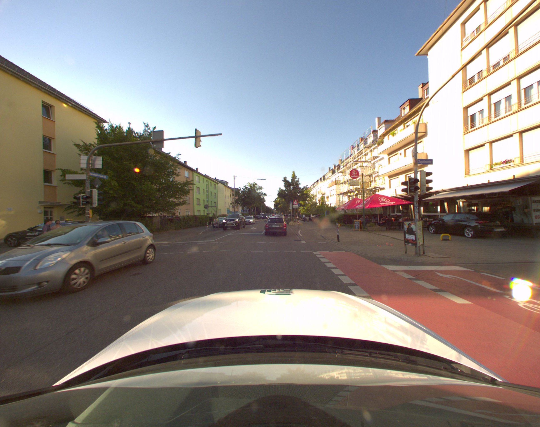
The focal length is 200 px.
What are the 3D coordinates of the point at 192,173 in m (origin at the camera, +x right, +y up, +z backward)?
(-18.31, 8.54, -45.65)

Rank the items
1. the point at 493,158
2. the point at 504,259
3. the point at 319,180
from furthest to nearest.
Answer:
the point at 319,180 → the point at 493,158 → the point at 504,259

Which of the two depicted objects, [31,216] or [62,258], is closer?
[62,258]

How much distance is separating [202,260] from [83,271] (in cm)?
294

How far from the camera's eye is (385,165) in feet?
85.9

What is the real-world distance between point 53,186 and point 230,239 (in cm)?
1681

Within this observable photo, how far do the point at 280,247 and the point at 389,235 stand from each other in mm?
8084

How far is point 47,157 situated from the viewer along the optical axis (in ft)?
55.0

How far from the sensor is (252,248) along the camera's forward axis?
9.16 meters

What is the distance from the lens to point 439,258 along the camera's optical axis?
683cm

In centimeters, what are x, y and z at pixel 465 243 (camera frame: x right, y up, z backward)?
(897, -145, -946)

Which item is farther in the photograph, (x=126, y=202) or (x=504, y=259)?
(x=126, y=202)

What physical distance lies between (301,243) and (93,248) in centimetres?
870

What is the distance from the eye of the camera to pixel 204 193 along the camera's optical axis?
173 feet

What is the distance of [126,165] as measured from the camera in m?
17.2

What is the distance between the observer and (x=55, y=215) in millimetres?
17318

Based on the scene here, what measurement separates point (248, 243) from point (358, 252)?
5.68 meters

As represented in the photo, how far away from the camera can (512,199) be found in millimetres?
11255

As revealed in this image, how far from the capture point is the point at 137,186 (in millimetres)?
16206

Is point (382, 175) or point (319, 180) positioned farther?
point (319, 180)

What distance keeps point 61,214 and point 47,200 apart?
60.0 inches

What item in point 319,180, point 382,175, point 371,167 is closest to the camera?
point 382,175

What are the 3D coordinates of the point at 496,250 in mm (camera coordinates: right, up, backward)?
(8639, -1449, -7846)
